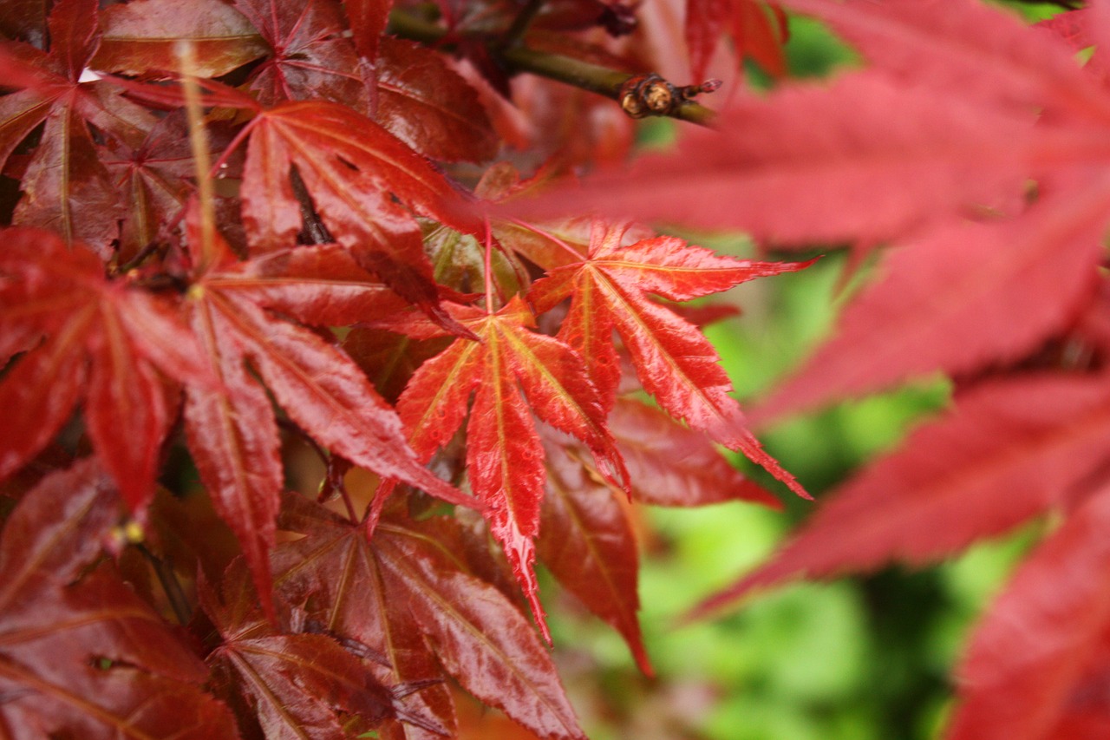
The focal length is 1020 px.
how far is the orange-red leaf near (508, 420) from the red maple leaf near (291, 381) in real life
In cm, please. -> Around 3.7 cm.
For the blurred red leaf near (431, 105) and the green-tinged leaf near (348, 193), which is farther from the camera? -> I think the blurred red leaf.
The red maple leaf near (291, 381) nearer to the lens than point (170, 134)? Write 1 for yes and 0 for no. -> 1
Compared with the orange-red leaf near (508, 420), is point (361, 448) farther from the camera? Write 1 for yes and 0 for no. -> 0
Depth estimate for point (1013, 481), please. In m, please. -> Looks like 0.107 m.
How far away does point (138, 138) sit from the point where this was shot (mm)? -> About 175 mm.
